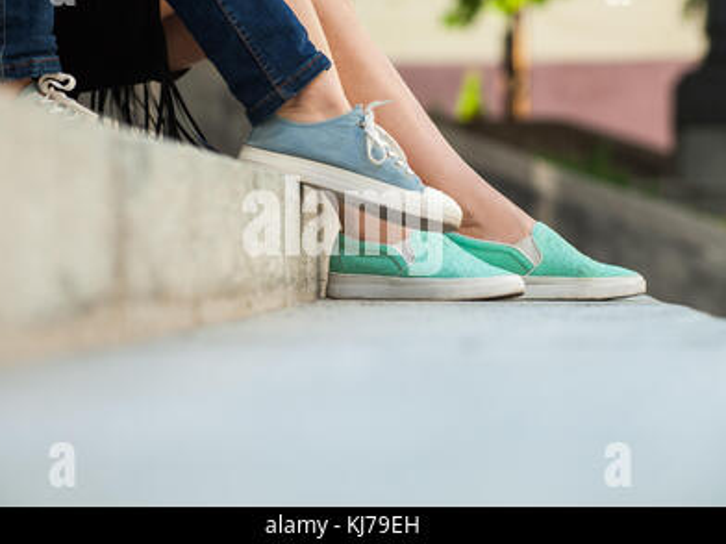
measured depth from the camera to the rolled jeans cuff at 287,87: 1.41 m
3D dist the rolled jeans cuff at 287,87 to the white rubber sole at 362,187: 0.15 m
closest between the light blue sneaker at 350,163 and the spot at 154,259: the spot at 154,259
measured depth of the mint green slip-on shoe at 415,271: 1.50 m
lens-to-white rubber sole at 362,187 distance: 1.47 m
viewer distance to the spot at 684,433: 0.93 m
